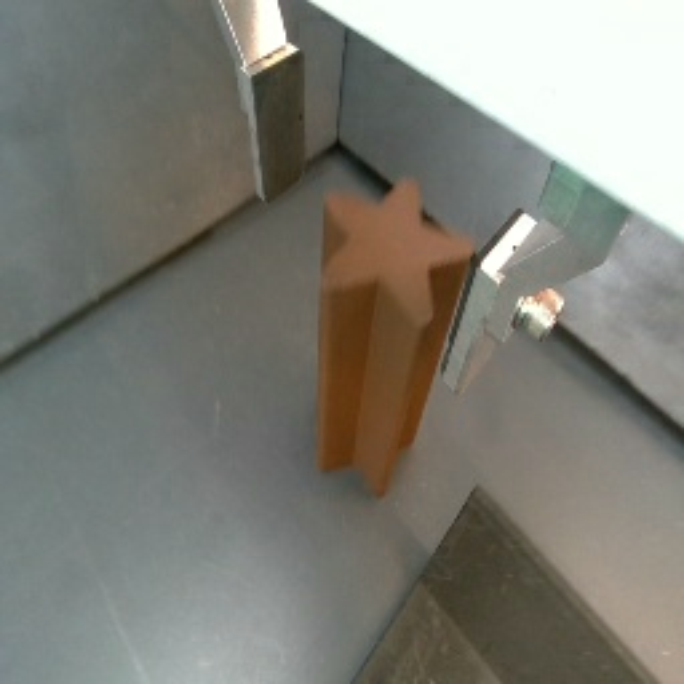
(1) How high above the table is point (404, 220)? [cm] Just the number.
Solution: 10.0
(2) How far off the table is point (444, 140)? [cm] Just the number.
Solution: 3.8
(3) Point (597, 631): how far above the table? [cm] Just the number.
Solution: 3.7
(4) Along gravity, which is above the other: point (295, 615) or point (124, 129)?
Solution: point (124, 129)
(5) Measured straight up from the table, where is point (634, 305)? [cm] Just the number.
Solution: 3.1
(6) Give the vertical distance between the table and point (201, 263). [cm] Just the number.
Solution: 0.0
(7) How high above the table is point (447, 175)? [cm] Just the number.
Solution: 2.7
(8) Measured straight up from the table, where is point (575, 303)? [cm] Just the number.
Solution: 2.0
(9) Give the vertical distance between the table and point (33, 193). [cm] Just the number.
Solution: 4.7
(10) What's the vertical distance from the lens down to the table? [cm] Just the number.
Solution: 19.5
